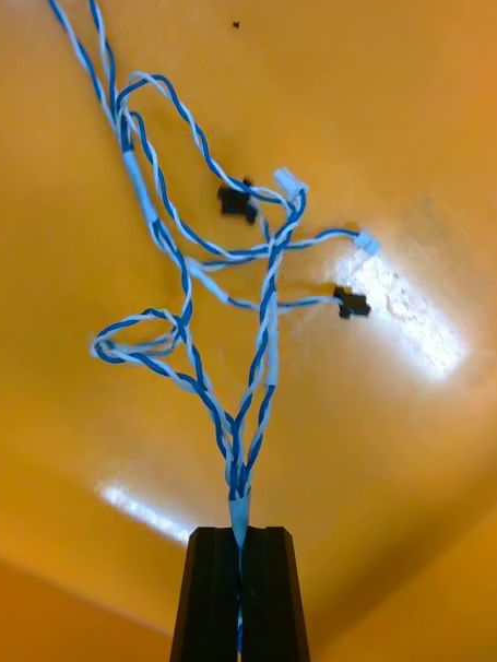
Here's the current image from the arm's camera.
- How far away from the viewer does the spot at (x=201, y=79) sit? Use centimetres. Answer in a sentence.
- The image puts the spot at (x=201, y=79) at a depth of 11.7 cm.
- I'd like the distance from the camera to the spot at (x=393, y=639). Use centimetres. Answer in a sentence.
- The scene depth at the spot at (x=393, y=639) is 20.7 cm.
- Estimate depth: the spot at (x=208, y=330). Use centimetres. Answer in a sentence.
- The spot at (x=208, y=330) lies at roughly 14.5 cm from the camera.
